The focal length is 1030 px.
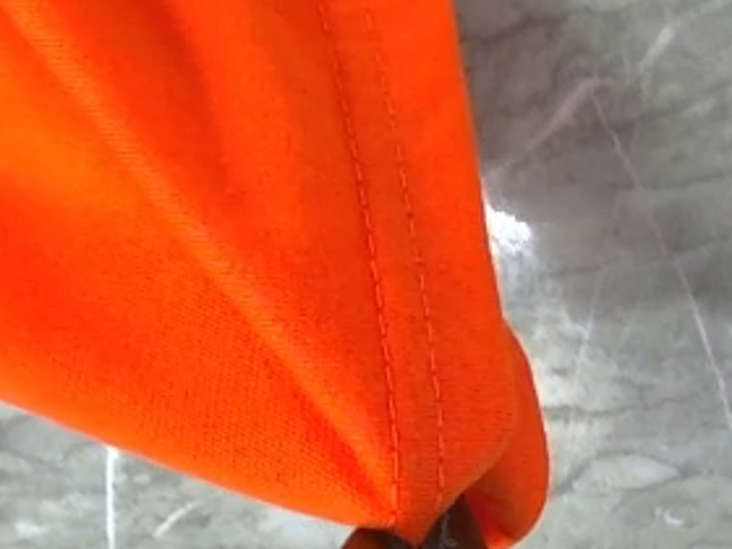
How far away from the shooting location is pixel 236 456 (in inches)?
5.90

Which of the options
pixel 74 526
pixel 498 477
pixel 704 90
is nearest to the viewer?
pixel 498 477

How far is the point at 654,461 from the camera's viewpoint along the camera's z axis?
0.19 meters

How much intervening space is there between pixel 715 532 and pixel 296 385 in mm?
98

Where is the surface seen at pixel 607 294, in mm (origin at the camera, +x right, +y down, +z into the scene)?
(44, 4, 184)

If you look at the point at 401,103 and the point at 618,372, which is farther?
the point at 618,372

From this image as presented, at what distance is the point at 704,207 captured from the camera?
17.2cm

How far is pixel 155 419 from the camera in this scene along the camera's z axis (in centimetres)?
15.8

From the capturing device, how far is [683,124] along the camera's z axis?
168 mm

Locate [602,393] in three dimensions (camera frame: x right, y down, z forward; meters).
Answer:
(0.045, 0.023, 0.192)

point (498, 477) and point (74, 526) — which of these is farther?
point (74, 526)

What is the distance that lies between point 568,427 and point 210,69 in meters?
0.10

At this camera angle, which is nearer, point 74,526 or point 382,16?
point 382,16

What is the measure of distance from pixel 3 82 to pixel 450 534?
109 millimetres

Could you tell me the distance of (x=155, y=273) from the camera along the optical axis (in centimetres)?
16.6

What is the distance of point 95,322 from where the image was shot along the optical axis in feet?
0.55

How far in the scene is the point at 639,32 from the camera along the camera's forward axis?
165mm

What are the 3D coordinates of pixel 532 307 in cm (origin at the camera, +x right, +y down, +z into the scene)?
(3.1, 0.6, 19.0)

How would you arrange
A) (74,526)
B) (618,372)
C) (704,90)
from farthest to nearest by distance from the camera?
(74,526), (618,372), (704,90)

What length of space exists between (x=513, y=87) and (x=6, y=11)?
0.08 m

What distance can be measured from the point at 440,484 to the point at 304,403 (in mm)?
24

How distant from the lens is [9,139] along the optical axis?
0.586ft

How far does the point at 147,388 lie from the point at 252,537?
9.0 centimetres
